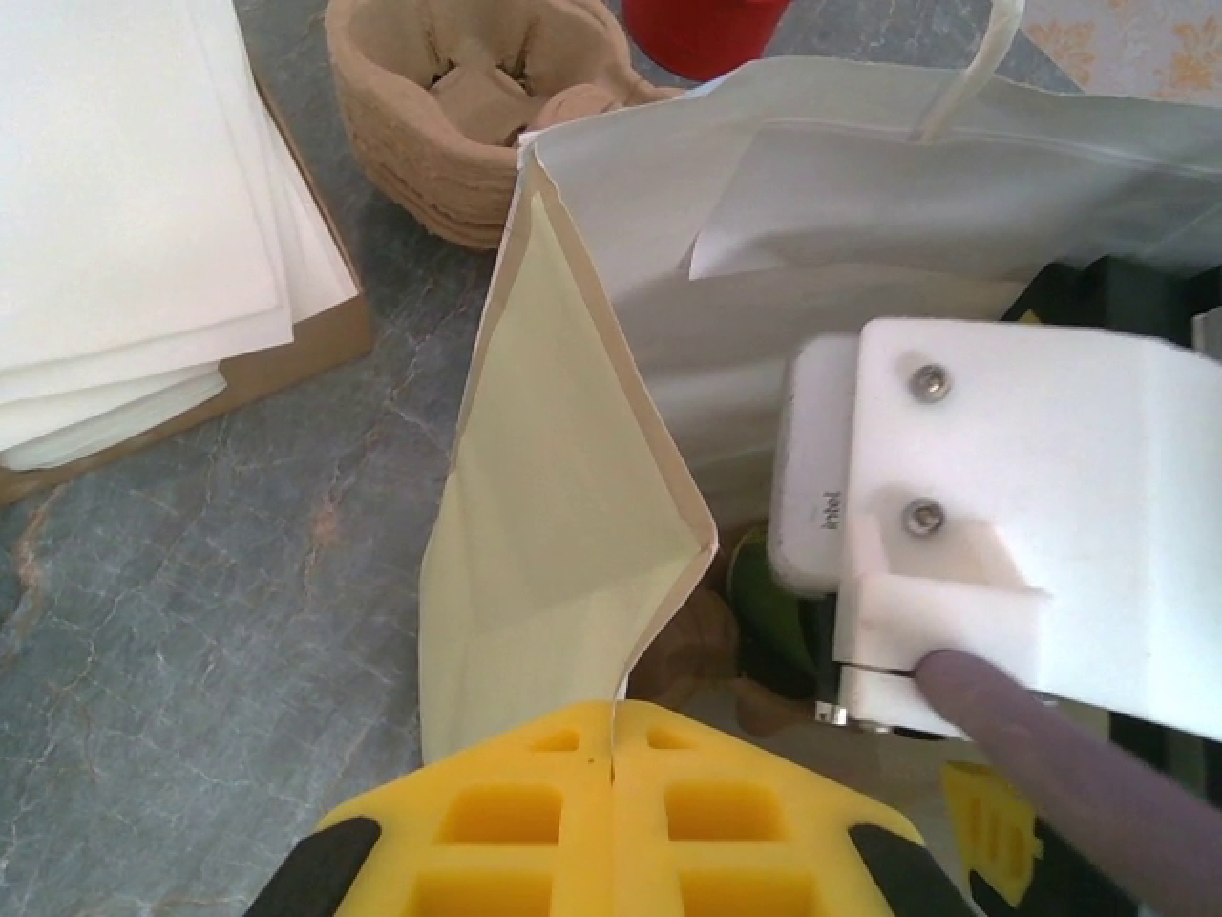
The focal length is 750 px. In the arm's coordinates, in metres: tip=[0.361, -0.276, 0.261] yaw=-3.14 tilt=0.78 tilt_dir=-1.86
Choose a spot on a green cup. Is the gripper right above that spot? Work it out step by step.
Green cup: pixel (774, 621)
Going straight down, the gripper lands at: (525, 717)
Offset right in the picture ≈ 0.110 m
Offset up in the picture ≈ 0.030 m
Picture right, in the arm's axes = (cos(yaw), sin(yaw)) = (cos(-3.14), sin(-3.14)) = (-1.000, -0.002)
Picture up, in the arm's axes = (-sin(yaw), cos(yaw)) = (0.002, -1.000)
Move = offset right × picture right + offset up × picture up = 0.110 × (-1.000, -0.002) + 0.030 × (0.002, -1.000) = (-0.110, -0.030) m
Target = tip + move = (0.361, -0.276) + (-0.110, -0.030) = (0.251, -0.306) m
Length of the move = √((-0.110)² + (-0.030)²) = 0.114 m
Lined up (within 0.02 m)? 0.114 ≥ 0.02, so no
